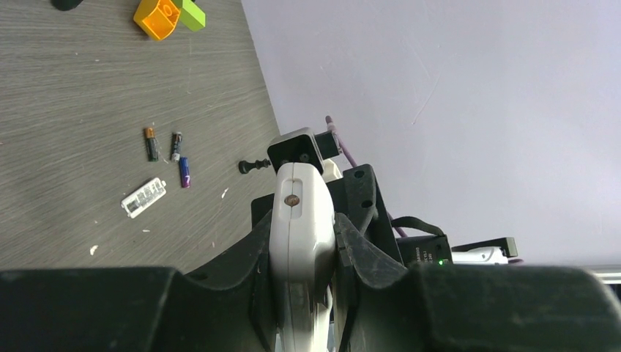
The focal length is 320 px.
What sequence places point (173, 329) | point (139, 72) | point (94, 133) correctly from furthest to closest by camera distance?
point (139, 72) → point (94, 133) → point (173, 329)

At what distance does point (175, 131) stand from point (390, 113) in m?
0.471

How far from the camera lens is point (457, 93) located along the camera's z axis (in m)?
0.674

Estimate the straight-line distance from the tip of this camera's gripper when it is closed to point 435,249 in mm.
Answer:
182

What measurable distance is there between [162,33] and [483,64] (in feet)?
1.953

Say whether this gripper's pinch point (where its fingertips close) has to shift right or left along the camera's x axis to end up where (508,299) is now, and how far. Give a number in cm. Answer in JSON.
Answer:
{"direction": "right", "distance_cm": 2.4}

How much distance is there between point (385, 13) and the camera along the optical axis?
0.646 m

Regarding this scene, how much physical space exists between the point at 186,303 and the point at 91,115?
368 mm

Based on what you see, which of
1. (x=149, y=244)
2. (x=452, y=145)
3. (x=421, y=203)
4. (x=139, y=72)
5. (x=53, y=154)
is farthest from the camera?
(x=421, y=203)

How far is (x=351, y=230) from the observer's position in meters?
0.113

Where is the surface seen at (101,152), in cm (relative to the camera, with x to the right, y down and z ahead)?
(-22.4, -2.6, 33.5)

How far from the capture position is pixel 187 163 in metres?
0.443

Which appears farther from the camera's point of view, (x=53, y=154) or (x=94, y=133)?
(x=94, y=133)

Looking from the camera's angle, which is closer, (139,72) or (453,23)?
(139,72)

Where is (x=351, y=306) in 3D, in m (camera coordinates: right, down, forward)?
(0.009, 0.029, 0.070)

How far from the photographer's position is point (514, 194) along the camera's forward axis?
2.372ft

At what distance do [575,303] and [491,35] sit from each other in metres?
0.734

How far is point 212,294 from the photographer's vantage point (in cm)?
4.5

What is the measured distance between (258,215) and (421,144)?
57.4 cm

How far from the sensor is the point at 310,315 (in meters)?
0.103

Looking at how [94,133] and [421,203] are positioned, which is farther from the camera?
[421,203]

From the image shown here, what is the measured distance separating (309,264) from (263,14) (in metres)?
0.722

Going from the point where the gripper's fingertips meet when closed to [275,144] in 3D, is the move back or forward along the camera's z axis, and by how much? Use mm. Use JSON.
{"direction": "forward", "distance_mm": 124}

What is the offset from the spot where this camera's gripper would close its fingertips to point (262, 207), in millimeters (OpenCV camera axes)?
(-35, 6, 101)

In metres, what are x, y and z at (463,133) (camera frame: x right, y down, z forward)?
(0.340, -0.096, 0.701)

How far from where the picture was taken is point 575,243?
728 mm

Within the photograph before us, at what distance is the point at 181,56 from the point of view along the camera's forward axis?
476 millimetres
